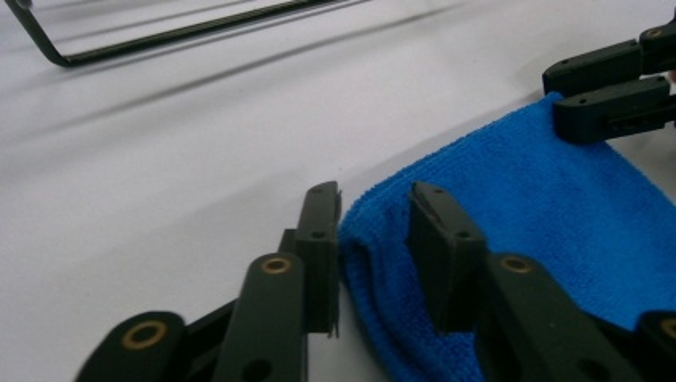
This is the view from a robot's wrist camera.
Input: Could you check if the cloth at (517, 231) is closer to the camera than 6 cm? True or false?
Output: False
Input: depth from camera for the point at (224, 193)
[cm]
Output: 12.4 cm
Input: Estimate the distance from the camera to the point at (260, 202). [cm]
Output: 12.6 cm
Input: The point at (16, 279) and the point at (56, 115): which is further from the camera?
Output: The point at (56, 115)
